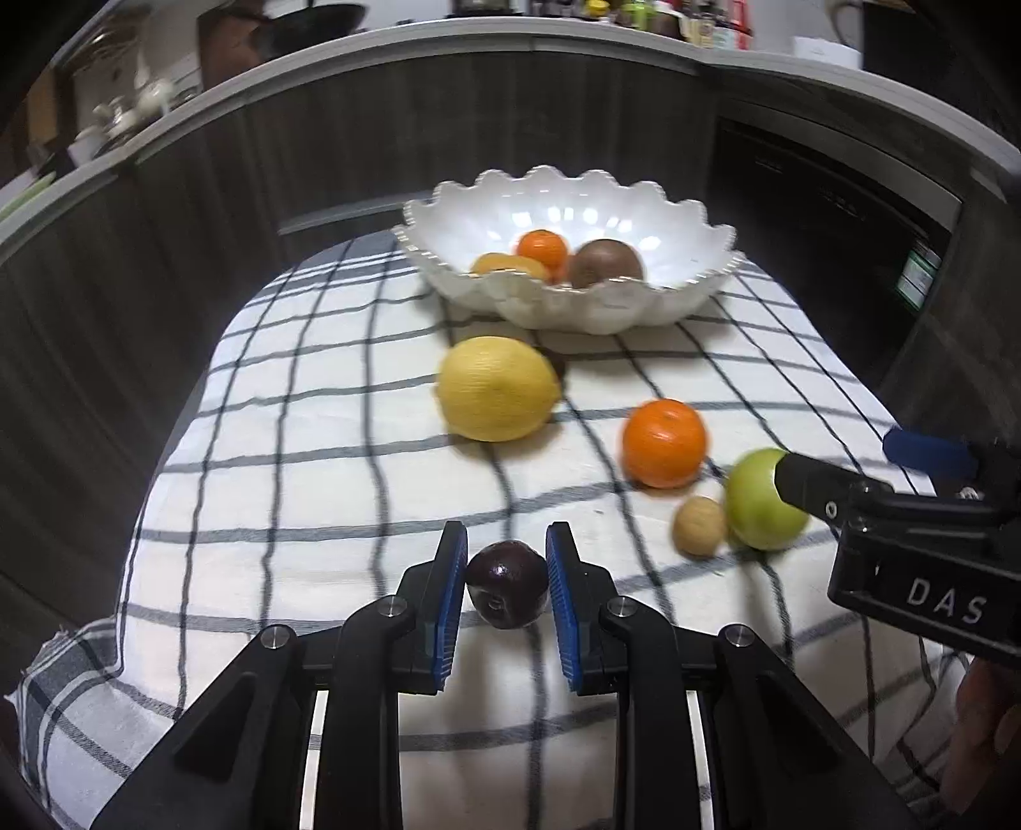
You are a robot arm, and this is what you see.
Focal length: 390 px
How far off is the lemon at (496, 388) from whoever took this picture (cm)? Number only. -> 18.1
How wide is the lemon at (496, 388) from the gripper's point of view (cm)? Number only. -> 6.3
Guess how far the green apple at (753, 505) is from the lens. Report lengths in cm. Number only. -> 14.4
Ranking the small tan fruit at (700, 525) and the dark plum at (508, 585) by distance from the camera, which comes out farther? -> small tan fruit
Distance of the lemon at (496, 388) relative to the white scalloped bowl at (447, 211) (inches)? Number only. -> 10.1
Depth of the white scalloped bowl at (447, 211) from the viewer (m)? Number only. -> 0.336
